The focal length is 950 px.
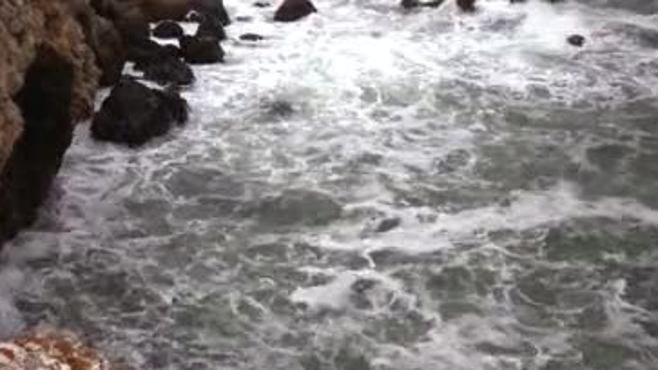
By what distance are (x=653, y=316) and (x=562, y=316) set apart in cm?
122

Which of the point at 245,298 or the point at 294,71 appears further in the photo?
the point at 294,71

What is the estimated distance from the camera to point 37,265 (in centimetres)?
1322

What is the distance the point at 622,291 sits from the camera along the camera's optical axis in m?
13.7

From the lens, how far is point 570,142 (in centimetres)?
1835

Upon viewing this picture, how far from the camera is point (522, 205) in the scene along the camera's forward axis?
1583cm

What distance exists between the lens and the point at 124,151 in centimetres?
1696

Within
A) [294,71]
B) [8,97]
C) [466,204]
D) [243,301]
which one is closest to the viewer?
[8,97]

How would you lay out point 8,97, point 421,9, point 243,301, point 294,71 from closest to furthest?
point 8,97 → point 243,301 → point 294,71 → point 421,9

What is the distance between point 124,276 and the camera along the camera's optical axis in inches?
523

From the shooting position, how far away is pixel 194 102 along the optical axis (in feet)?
63.1

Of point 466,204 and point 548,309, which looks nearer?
point 548,309

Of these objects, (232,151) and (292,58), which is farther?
(292,58)

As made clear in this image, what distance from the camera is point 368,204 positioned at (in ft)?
51.5

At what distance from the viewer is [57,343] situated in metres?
5.60

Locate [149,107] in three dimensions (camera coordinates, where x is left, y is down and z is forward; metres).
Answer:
(3.37, -1.44, 17.58)

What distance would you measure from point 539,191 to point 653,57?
828cm

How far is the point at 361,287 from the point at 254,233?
2181 millimetres

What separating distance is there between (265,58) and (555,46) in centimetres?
715

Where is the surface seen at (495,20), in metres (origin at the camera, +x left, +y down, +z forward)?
(-4.33, -4.28, 24.98)

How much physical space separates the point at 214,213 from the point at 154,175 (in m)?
1.68

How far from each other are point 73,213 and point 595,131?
1017 cm

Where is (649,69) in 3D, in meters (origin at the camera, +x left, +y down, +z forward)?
(-7.25, -2.63, 22.14)
